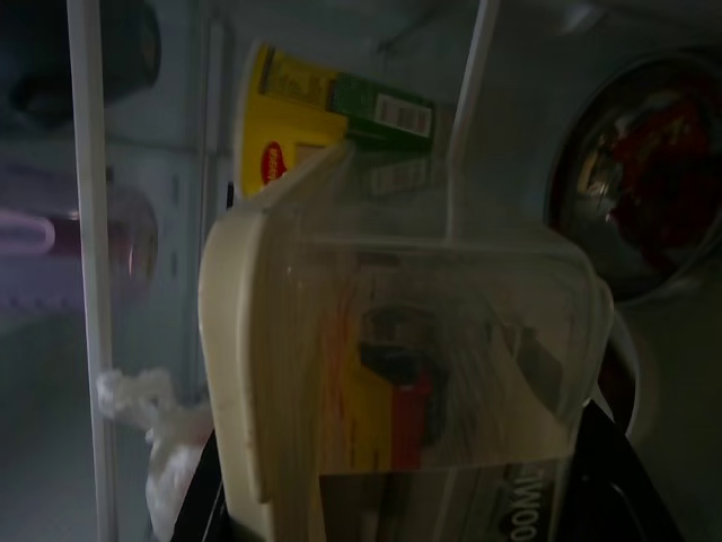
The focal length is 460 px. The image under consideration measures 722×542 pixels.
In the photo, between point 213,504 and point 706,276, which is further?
point 706,276

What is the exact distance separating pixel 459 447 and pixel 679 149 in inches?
14.27

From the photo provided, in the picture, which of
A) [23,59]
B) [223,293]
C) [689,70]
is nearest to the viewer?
[223,293]

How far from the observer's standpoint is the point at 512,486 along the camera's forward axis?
71 mm

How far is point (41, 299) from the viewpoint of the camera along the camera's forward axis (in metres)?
0.273

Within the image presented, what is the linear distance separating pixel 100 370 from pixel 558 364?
0.232 m

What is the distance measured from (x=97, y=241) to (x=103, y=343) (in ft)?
0.175

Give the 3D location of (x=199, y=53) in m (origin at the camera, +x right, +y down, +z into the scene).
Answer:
(-0.165, -0.216, 0.464)

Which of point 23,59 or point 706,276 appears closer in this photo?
point 23,59

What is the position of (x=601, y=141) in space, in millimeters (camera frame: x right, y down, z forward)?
(199, -101, 372)

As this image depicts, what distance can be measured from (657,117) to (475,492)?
0.370m

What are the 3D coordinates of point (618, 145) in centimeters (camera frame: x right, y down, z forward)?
(20.8, -9.6, 36.4)

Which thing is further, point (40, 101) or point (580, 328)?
point (40, 101)

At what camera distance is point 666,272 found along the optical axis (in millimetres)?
346

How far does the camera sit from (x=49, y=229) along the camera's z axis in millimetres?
255

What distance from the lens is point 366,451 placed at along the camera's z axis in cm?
6.8

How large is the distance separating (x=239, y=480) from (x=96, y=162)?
19.1cm

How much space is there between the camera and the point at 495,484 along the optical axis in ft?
0.232

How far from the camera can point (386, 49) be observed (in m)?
0.442

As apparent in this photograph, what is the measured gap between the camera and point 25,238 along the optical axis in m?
0.257

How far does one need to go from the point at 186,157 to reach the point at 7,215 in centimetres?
26.2

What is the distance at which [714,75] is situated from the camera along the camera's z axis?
30.0cm

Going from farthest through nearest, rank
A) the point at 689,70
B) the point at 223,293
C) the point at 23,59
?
1. the point at 689,70
2. the point at 23,59
3. the point at 223,293
